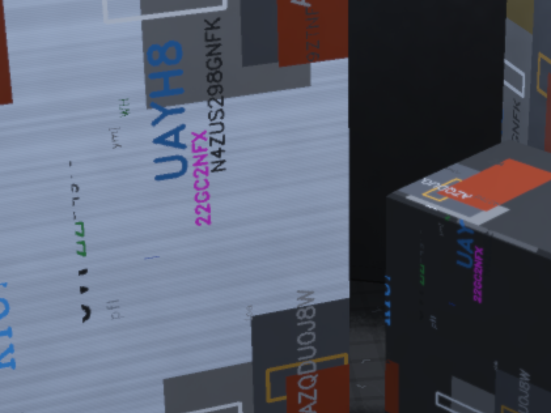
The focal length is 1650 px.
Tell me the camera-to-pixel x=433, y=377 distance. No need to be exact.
13 in, roughly.
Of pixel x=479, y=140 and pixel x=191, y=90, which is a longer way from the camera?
Pixel x=479, y=140 is the more distant one.
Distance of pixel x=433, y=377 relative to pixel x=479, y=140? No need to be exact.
I get 12 in.
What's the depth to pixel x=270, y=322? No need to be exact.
Approximately 17 in.
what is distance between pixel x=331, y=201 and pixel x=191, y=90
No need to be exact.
Around 2 in.
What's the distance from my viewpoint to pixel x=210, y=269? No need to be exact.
16 in or so.
